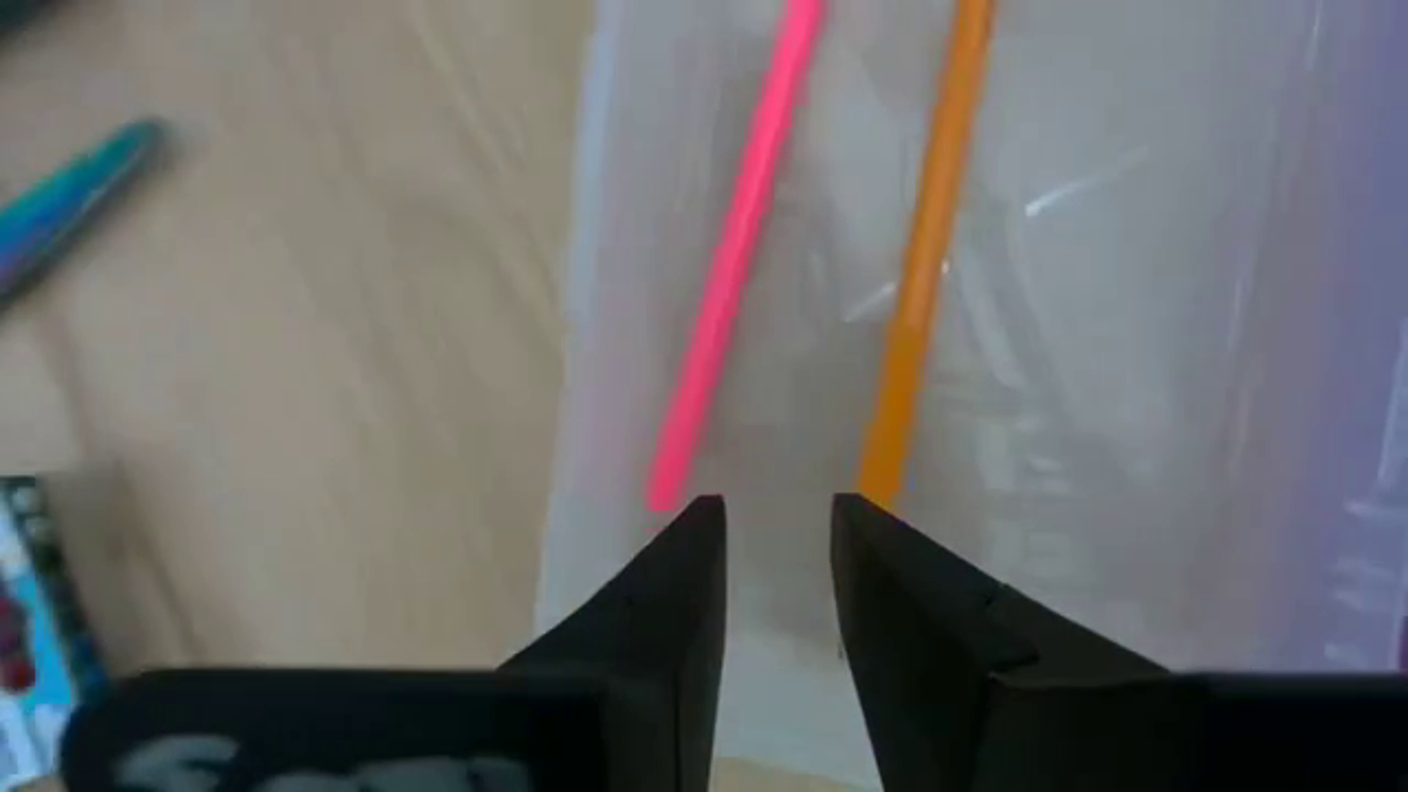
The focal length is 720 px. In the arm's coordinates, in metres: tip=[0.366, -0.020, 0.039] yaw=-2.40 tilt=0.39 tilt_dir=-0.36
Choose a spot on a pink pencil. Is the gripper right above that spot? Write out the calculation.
Pink pencil: pixel (738, 243)
Going straight down, the gripper lands at: (795, 485)
Offset right in the picture: about -0.012 m
Offset up in the picture: about 0.052 m
Picture right, in the arm's axes = (cos(yaw), sin(yaw)) = (cos(-2.40), sin(-2.40)) = (-0.737, -0.675)
Picture up, in the arm's axes = (-sin(yaw), cos(yaw)) = (0.675, -0.737)
Move = offset right * picture right + offset up * picture up = -0.012 * (-0.737, -0.675) + 0.052 * (0.675, -0.737) = (0.044, -0.030) m
New position = tip + move = (0.366, -0.020) + (0.044, -0.030) = (0.410, -0.050) m
Distance to move = sqrt(0.044^2 + (-0.030)^2) = 0.053 m
Lined up (within 0.02 m)? 0.053 >= 0.02, so no
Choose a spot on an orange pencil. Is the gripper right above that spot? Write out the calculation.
Orange pencil: pixel (925, 243)
Going straight down, the gripper lands at: (795, 485)
Offset right in the picture: about 0.027 m
Offset up in the picture: about 0.051 m
Picture right, in the arm's axes = (cos(yaw), sin(yaw)) = (cos(-2.40), sin(-2.40)) = (-0.737, -0.675)
Picture up, in the arm's axes = (-sin(yaw), cos(yaw)) = (0.675, -0.737)
Move = offset right * picture right + offset up * picture up = 0.027 * (-0.737, -0.675) + 0.051 * (0.675, -0.737) = (0.015, -0.056) m
New position = tip + move = (0.366, -0.020) + (0.015, -0.056) = (0.381, -0.076) m
Distance to move = sqrt(0.015^2 + (-0.056)^2) = 0.058 m
Lined up (within 0.02 m)? 0.058 >= 0.02, so no
